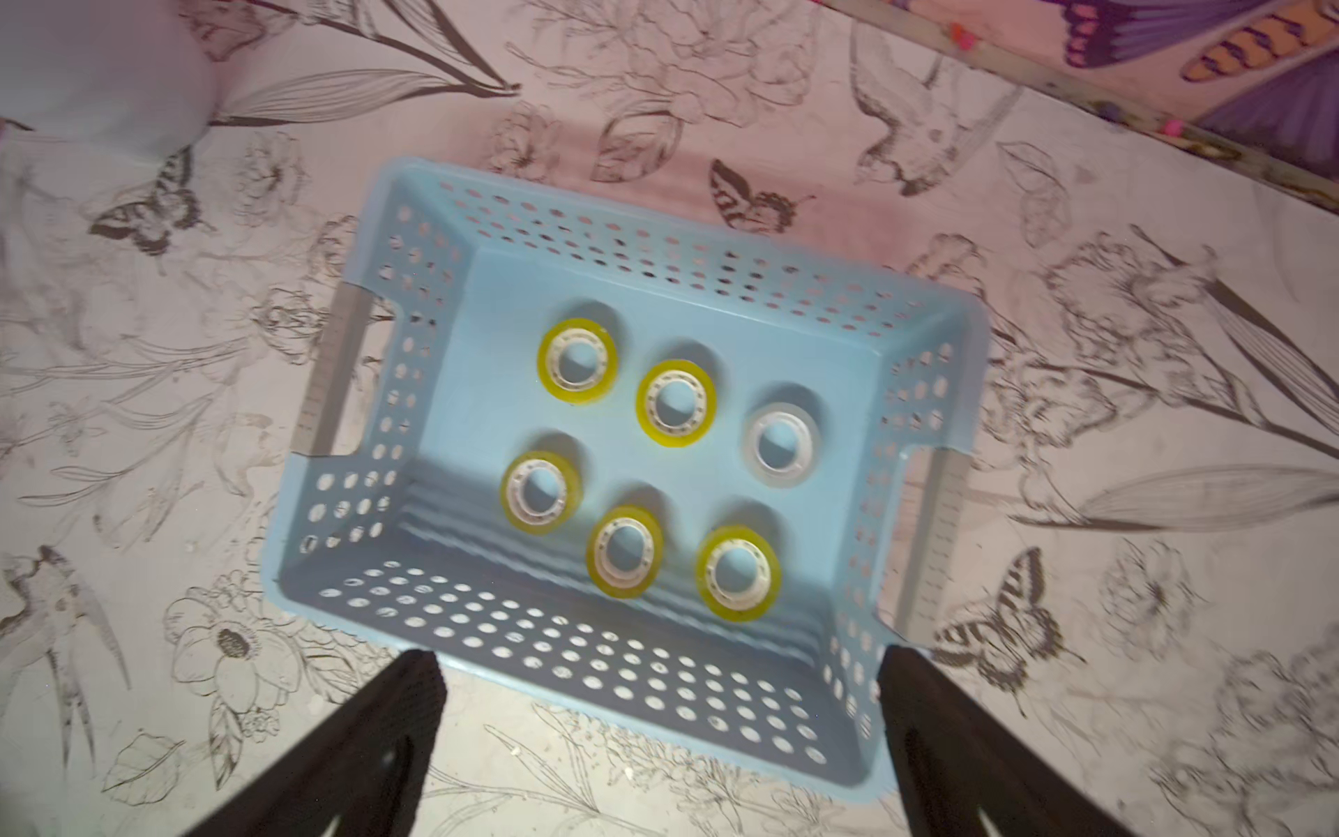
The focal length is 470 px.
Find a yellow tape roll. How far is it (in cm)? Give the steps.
Pixel: (537, 521)
Edges: (509, 520), (568, 462)
Size in the image = sqrt((568 - 509)^2 + (520 - 462)^2) = 83 px
Physical size ≈ 4.7 cm
Distance = focal length * physical size / size in the image = 470 * 4.7 / 83 = 26.6 cm
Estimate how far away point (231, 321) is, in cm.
31.8
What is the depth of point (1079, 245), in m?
0.289
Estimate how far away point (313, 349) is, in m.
0.314
